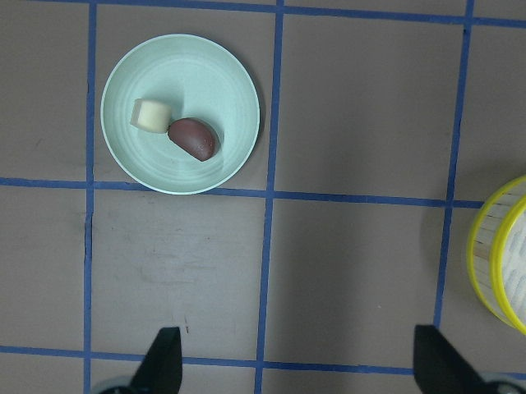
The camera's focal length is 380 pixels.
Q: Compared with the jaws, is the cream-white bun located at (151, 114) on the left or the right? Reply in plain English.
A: Aligning the TCP with the cream-white bun located at (151, 114) requires a shift to the left.
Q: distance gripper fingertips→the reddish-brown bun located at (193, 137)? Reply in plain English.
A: From the end effector fingertips to the reddish-brown bun located at (193, 137) it is 34.5cm.
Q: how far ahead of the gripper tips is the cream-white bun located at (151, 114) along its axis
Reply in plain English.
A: Along the gripper's pointing direction, the cream-white bun located at (151, 114) lies ahead of the fingertips by 30.0cm.
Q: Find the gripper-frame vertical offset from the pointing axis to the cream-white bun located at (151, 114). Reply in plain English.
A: For the arm to point straight at the cream-white bun located at (151, 114), its up/down shift in the tool frame is 12.5cm up.
